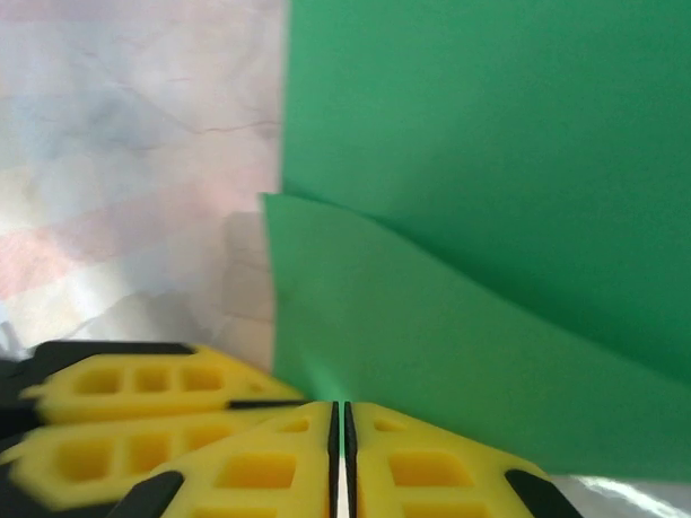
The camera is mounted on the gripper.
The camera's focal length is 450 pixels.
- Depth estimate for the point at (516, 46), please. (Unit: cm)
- Roughly 5.7 cm.
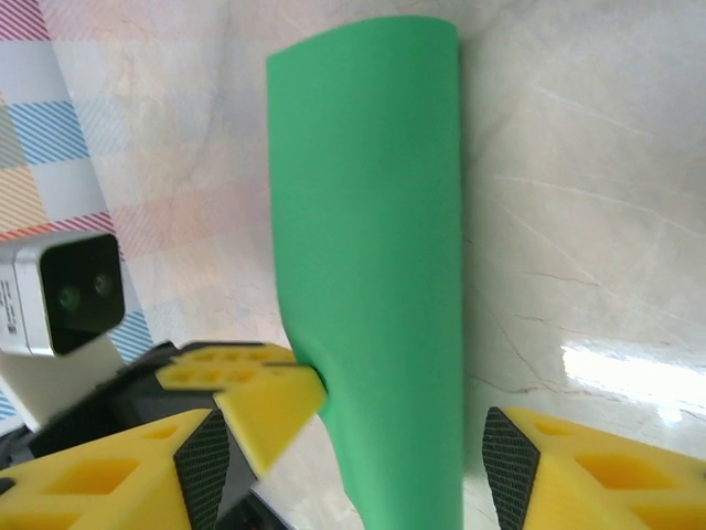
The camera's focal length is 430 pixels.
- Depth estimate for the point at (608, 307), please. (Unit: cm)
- Roughly 13.1 cm.
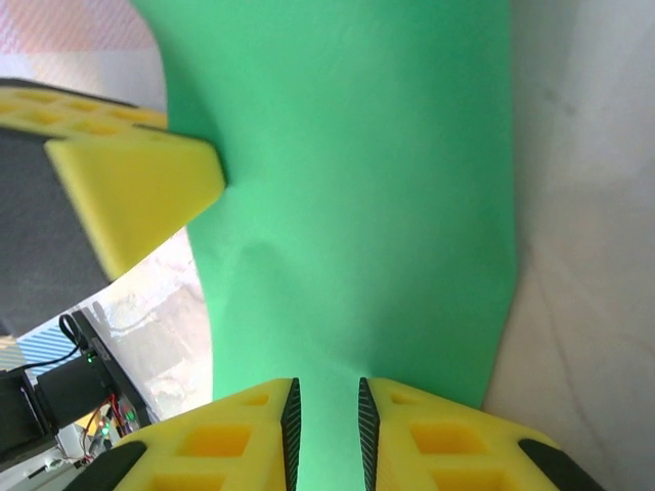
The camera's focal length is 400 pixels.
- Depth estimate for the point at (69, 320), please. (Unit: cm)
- Roughly 48.2 cm.
